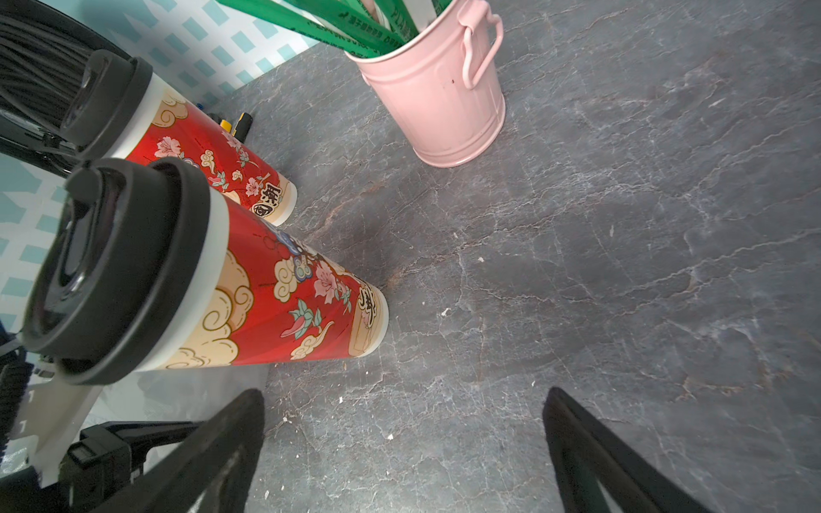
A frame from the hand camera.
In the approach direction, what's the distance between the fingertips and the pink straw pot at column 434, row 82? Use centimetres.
15.1 cm
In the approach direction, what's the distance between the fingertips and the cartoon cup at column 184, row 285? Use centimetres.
2.1 cm
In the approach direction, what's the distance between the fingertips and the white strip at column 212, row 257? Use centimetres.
3.4 cm
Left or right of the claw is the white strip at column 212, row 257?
left
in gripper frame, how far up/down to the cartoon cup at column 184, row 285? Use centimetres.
3.2 cm up
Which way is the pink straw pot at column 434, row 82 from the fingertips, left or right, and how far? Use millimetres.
18 mm to the right
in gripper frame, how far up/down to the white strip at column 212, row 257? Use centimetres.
3.6 cm up
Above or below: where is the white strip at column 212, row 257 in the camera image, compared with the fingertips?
above
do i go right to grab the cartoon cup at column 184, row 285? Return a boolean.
false
